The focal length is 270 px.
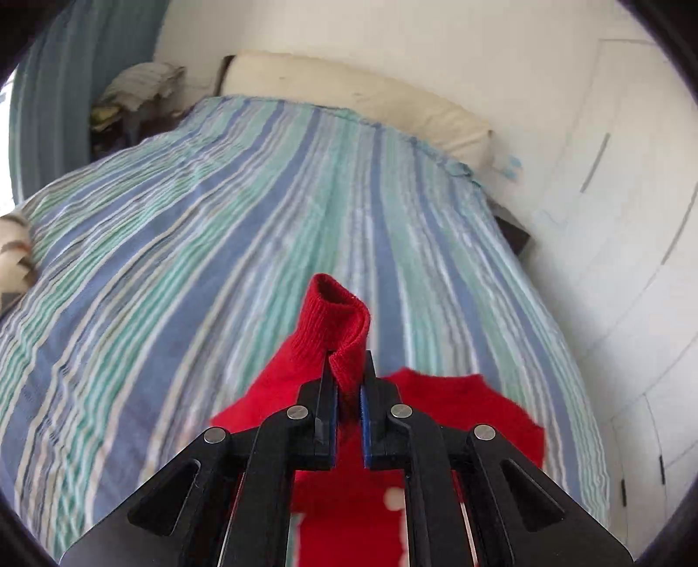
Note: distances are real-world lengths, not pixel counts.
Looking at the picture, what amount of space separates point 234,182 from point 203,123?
814 millimetres

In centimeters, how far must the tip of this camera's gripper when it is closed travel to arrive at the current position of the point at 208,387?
24.4

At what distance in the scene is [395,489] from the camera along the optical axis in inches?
9.79

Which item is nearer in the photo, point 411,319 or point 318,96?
point 411,319

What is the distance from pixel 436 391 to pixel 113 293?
1.751 ft

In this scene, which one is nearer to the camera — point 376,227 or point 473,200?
point 376,227

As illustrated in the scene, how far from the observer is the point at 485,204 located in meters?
1.296

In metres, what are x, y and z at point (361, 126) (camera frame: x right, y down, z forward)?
(0.084, -0.846, 1.211)

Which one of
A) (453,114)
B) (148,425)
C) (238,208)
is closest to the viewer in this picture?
(148,425)

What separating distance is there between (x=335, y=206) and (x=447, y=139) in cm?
101.9

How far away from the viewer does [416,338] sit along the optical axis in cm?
44.5

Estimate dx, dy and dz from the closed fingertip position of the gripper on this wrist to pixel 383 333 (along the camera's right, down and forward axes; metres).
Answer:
(0.063, 0.036, 0.305)

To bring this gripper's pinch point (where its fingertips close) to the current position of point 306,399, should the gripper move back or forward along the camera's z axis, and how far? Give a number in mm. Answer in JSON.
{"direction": "back", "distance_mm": 48}

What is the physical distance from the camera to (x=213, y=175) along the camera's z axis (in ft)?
2.344

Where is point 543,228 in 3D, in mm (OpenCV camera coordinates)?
(1438, -443, 1534)

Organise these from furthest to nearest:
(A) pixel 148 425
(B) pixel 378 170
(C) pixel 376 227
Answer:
(B) pixel 378 170 → (C) pixel 376 227 → (A) pixel 148 425

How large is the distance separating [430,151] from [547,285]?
3.719ft

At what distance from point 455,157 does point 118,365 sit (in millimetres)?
1689

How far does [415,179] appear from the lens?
112.3 centimetres

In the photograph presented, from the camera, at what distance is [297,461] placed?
62mm

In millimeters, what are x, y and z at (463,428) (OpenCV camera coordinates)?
(173, 202, 327)

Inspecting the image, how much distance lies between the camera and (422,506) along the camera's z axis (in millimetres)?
41

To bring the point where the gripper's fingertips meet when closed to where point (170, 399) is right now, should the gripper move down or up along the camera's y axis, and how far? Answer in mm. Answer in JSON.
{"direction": "down", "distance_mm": 96}

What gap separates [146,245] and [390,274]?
50.9 centimetres

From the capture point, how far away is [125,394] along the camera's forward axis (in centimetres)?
23.0

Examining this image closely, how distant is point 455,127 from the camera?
1258 mm

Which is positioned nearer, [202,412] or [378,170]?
[202,412]
